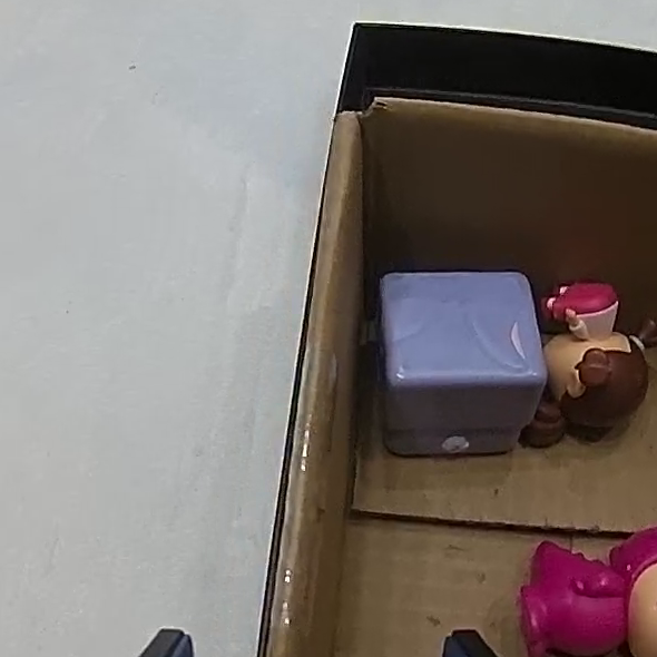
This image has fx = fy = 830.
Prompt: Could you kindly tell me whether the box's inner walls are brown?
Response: Yes, they are brown.

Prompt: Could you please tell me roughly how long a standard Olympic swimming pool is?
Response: An Olympic swimming pool is 50 metres long.

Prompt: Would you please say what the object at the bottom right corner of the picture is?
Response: A bright pink toy figure

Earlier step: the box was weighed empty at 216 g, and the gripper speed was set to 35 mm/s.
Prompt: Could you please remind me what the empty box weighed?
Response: The empty box weighed 216 g.

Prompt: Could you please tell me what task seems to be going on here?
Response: Sorting toys with a box

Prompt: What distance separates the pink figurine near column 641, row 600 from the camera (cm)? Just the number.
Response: 20.6

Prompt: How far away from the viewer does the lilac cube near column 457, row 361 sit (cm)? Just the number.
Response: 21.4

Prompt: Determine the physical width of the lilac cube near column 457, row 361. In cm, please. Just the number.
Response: 4.5

